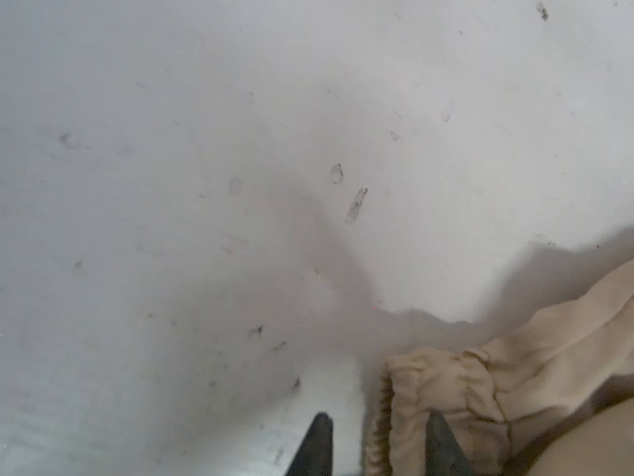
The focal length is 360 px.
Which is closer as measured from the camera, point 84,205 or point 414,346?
point 84,205

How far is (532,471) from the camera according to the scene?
102 mm

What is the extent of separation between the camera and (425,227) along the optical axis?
121 mm

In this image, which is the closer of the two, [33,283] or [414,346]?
[33,283]

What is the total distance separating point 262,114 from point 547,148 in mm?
112

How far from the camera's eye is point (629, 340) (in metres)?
0.119

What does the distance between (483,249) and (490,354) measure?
35mm

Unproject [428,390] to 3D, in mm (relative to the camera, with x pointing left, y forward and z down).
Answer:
(-36, 114, 45)

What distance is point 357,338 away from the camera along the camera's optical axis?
11.7 centimetres

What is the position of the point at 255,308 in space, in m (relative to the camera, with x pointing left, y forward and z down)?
(0.016, 0.108, 0.018)

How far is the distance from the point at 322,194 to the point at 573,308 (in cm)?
10.2

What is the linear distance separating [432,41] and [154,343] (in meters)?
0.119

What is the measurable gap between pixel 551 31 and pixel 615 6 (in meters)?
0.048

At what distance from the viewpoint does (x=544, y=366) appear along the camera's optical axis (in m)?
0.118

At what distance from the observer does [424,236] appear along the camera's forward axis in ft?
0.396

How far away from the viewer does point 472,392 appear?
116mm

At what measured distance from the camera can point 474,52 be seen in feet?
0.400

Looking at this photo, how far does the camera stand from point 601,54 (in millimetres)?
142

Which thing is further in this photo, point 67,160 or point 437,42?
point 437,42

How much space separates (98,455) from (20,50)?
0.088m

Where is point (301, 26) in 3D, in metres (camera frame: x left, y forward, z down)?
(0.004, 0.105, -0.057)
